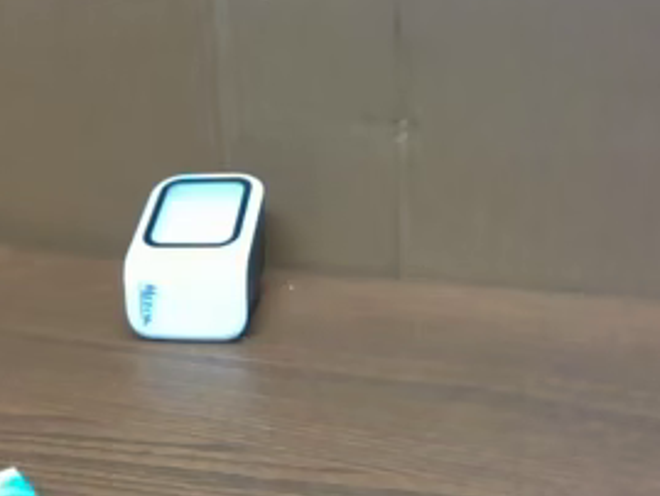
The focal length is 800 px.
Q: How far is the spot at pixel column 440, row 69 from the spot at pixel column 567, row 303 (m)?
A: About 0.189 m apart.
Q: Looking at this photo, what's the depth of the spot at pixel column 612, row 244 (m)?
A: Its depth is about 0.602 m.
Q: Could you check if the spot at pixel column 567, row 303 is closer to the camera than 0.34 m? Answer yes or no.
A: no
Q: Tell me how far into the scene the spot at pixel column 469, row 116 sits, measured from the camera. (in m)
A: Looks like 0.601 m.
Q: Which one is farther, camera-wise: the spot at pixel column 344, row 11 or the spot at pixel column 60, row 133?
A: the spot at pixel column 60, row 133
